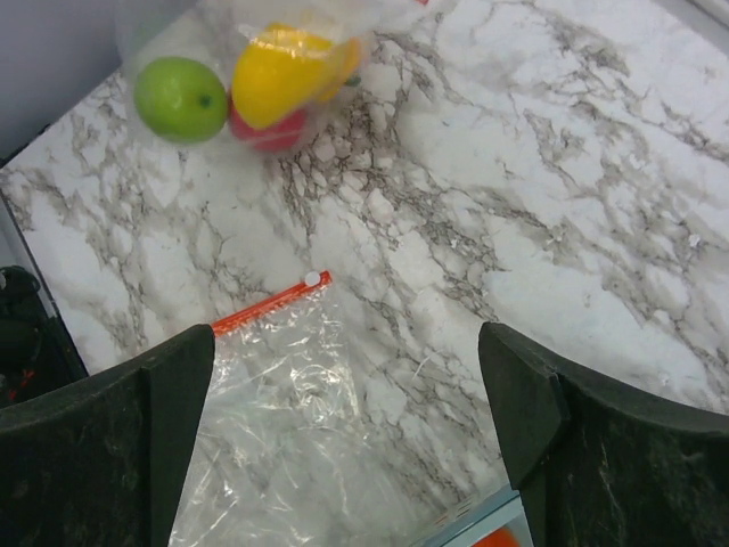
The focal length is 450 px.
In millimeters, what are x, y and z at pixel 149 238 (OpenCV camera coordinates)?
(-248, -42, 511)

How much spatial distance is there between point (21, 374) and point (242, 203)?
0.317 metres

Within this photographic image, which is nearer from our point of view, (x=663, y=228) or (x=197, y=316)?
(x=663, y=228)

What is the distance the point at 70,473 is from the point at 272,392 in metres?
0.377

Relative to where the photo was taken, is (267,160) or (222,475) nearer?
(222,475)

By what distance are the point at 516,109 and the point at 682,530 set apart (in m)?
0.446

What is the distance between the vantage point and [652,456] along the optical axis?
61 mm

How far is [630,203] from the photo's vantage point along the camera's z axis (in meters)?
0.402

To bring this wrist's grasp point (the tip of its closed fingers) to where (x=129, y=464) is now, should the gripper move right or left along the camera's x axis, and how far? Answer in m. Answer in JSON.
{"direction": "left", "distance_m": 0.043}

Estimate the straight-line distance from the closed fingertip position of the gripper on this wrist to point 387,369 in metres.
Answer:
0.281

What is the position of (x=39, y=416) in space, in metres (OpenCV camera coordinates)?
(-0.056, 0.024, 0.076)

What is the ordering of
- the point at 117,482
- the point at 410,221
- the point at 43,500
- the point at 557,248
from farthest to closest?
the point at 410,221 → the point at 557,248 → the point at 117,482 → the point at 43,500

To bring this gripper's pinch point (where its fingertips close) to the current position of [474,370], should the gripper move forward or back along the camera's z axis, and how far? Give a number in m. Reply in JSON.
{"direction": "forward", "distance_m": 0.254}

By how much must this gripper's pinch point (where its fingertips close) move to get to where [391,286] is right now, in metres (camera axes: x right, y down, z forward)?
(0.031, -0.008, 0.287)

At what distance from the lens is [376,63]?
0.491 metres

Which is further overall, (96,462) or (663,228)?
(663,228)

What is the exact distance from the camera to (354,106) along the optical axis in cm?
48.6

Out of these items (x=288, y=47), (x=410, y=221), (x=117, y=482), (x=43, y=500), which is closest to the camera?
(x=43, y=500)

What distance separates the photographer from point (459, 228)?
433 millimetres

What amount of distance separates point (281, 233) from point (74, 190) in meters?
0.290

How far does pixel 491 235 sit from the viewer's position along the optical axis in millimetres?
424

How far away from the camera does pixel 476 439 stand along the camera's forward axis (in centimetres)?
39.1

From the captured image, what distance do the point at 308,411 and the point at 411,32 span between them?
1.364 ft

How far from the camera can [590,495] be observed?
78 millimetres

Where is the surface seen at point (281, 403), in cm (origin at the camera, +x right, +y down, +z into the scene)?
(-8.3, 12.5, 43.7)

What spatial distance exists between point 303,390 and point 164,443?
332 millimetres

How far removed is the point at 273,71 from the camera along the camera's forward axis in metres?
0.374
